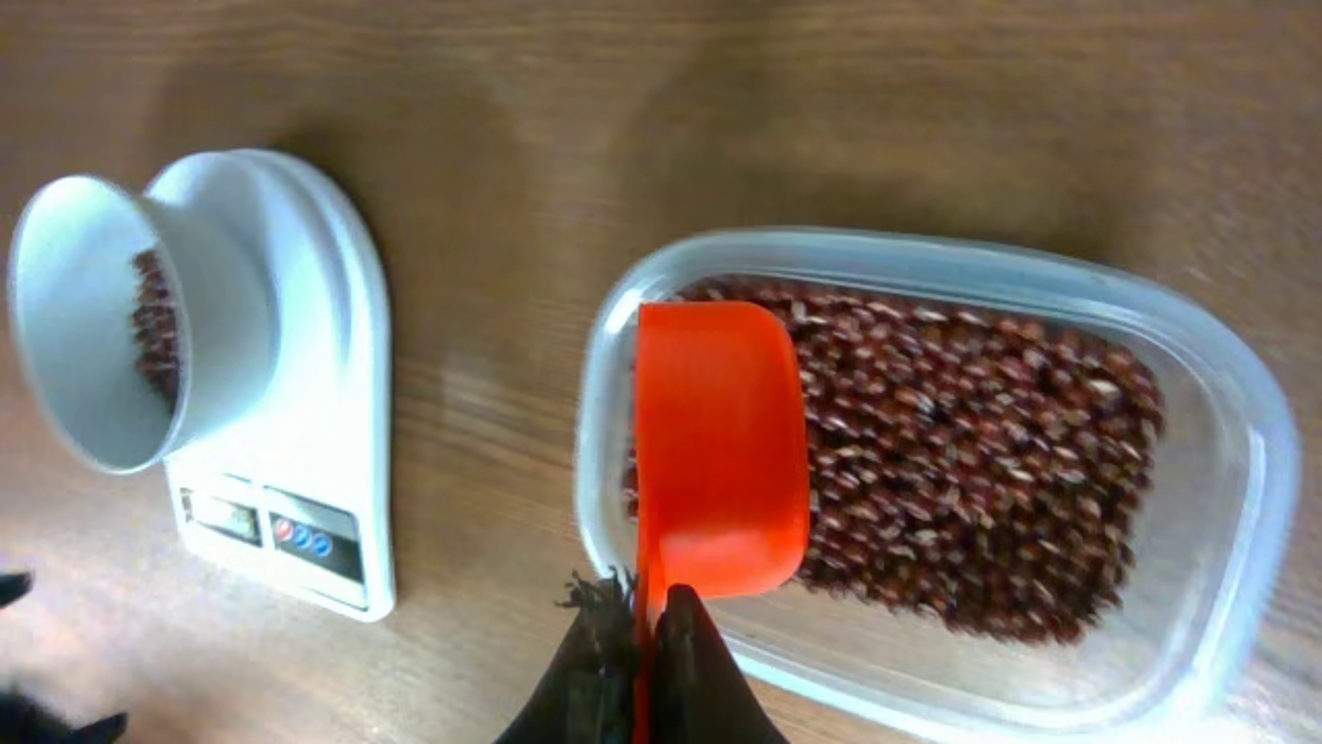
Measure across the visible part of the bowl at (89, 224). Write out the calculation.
Physical size ≈ 11.6 cm
Edge pixels: (68, 179), (200, 436)
Apparent size = √((200 - 68)² + (436 - 179)²) = 289 px
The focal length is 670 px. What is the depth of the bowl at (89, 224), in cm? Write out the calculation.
Distance from the camera = focal length × physical size / apparent size = 670 × 11.6 / 289 = 26.9 cm
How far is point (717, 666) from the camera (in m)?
0.07
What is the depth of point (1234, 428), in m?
0.14
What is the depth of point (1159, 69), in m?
0.19
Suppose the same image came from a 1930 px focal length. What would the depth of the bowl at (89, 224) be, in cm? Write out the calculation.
Distance from the camera = focal length × physical size / apparent size = 1930 × 11.6 / 289 = 77.5 cm
